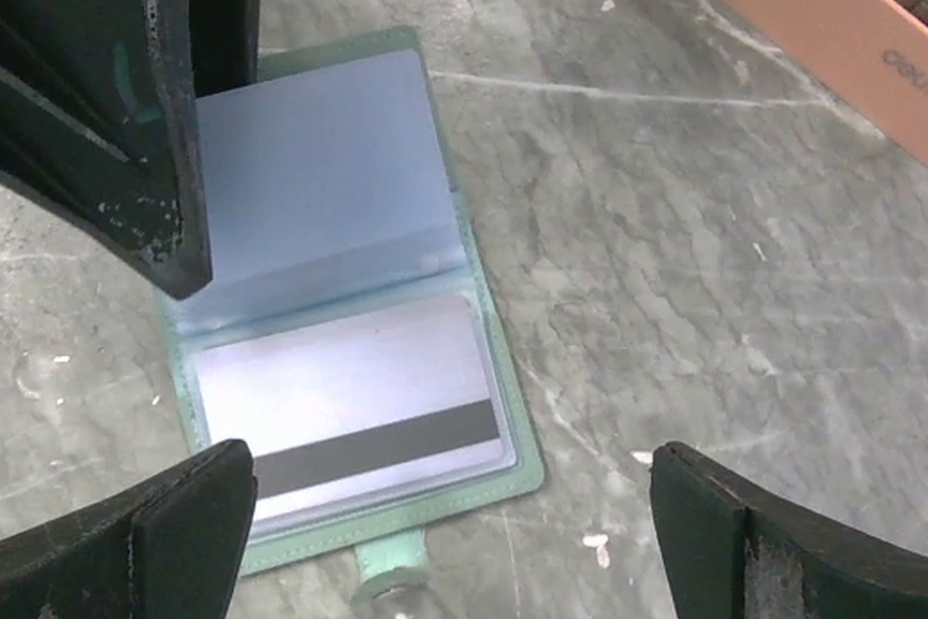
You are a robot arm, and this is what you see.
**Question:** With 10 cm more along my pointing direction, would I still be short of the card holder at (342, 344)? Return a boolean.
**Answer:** false

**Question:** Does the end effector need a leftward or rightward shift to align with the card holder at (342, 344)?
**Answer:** Easy: left.

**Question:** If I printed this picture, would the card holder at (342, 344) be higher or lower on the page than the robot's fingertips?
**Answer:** In the picture, the card holder at (342, 344) appears higher than the robot's fingertips.

